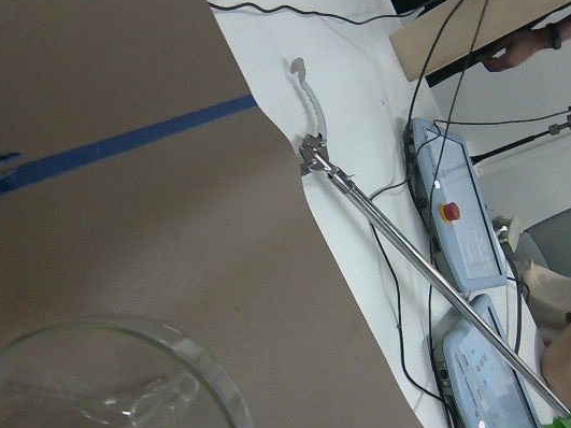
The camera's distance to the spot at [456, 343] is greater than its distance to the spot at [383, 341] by 4 inches.
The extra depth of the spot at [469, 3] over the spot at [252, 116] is 19 inches.
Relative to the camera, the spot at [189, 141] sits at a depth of 13 inches.
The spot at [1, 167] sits 9 inches from the camera.
